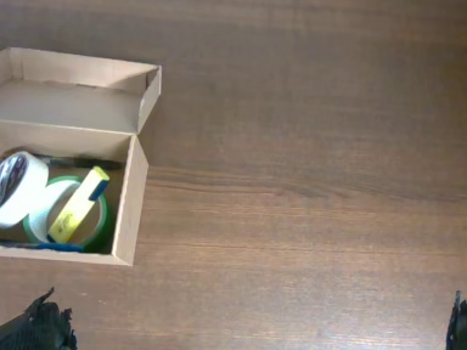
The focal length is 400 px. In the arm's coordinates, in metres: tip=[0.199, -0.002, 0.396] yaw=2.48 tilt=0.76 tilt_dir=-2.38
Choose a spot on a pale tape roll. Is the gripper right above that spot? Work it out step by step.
Pale tape roll: at (13, 186)
Where the gripper would land: (213, 313)
Gap right in the picture ≈ -0.219 m
Gap up in the picture ≈ 0.125 m
Picture right, in the arm's axes = (cos(yaw), sin(yaw)) = (cos(2.48), sin(2.48)) = (-0.789, 0.614)
Picture up, in the arm's axes = (-sin(yaw), cos(yaw)) = (-0.614, -0.789)
Move = gap right × picture right + gap up × picture up = -0.219 × (-0.789, 0.614) + 0.125 × (-0.614, -0.789) = (0.096, -0.233) m
Goal = tip + move = (0.199, -0.002) + (0.096, -0.233) = (0.295, -0.235) m
Length of the move = √(0.096² + (-0.233)²) = 0.252 m
Lined up (within 0.02 m)? 0.252 ≥ 0.02, so no
